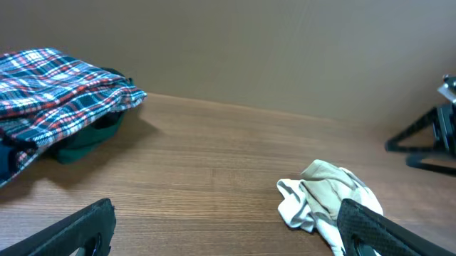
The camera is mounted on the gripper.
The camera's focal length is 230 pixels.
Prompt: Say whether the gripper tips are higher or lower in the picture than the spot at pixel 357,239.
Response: higher

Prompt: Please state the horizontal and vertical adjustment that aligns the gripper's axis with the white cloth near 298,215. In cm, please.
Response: 9.4 centimeters to the right and 17.1 centimeters down

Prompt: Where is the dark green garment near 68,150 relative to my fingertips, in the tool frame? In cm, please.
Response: 22.6 centimeters to the left, 9.8 centimeters down and 20.7 centimeters forward

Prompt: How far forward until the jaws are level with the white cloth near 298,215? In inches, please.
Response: 6.2 inches

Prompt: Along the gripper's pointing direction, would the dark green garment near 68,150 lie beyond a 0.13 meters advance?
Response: yes

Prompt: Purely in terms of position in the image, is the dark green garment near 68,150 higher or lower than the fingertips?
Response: higher

